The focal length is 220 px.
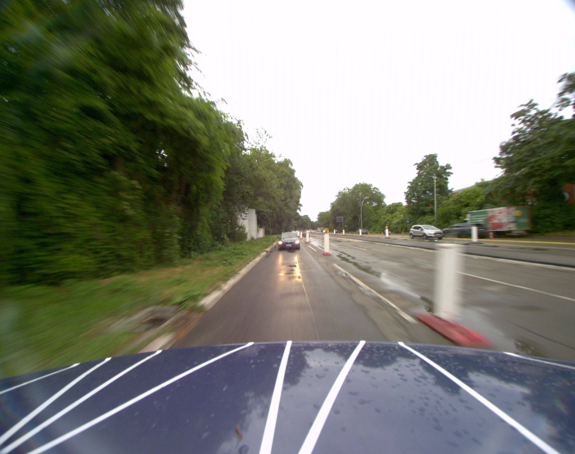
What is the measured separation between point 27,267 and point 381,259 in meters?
13.1

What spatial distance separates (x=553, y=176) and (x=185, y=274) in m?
27.3

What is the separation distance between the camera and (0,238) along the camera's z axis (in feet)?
13.3

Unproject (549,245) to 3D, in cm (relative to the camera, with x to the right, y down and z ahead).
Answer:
(1721, 125, 1397)

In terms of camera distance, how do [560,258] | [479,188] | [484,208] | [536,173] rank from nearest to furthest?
[560,258] → [536,173] → [484,208] → [479,188]

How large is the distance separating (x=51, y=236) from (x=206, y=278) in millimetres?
3727

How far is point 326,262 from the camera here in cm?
1131

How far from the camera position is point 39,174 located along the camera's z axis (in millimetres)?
5009

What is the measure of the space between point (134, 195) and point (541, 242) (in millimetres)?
26740

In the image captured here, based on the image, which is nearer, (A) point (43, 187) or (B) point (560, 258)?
(A) point (43, 187)

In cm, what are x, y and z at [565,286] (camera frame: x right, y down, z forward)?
(749, 159, 570)

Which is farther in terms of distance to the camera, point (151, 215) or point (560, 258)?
point (560, 258)

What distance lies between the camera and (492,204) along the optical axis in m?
26.3

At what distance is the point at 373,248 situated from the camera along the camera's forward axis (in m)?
18.5

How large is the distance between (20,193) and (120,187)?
1745mm

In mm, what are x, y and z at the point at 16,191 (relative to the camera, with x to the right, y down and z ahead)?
(-5786, -741, 4734)

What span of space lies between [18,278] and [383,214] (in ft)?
230

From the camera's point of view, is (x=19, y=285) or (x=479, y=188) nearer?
(x=19, y=285)

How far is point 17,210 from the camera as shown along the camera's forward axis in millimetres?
4972

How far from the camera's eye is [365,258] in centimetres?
1274

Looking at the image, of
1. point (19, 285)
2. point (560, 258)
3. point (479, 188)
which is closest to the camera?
point (19, 285)

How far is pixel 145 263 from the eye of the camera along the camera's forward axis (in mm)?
6974

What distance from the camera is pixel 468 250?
13734mm
